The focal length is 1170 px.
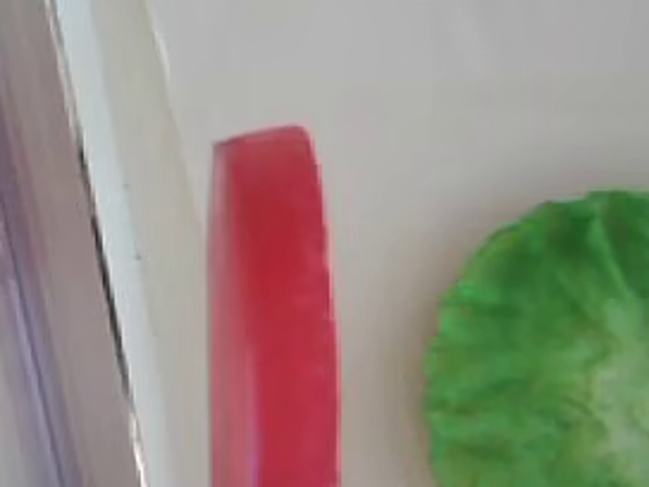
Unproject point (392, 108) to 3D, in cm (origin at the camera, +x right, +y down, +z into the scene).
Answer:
(1.9, -3.8, 33.3)

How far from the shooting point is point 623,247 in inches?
12.83

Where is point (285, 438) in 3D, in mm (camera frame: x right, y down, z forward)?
(-3, 15, 89)

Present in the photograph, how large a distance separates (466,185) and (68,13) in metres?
0.121

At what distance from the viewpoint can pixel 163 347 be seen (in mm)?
329

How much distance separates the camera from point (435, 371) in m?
0.321

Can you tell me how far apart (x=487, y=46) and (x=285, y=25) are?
58mm

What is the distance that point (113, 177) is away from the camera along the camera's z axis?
0.322 metres

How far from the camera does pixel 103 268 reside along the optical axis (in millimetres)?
322

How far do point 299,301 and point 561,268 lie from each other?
24.0cm

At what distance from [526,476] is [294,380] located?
252 mm

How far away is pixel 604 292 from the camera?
1.074ft

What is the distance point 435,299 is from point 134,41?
0.112m

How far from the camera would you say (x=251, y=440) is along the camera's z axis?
0.293ft

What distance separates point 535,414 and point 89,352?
4.96 inches

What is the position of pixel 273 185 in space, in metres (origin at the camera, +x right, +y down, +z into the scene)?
(-0.004, -0.005, 0.101)

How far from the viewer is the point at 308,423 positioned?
0.292 ft

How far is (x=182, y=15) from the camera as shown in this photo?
32.2 centimetres
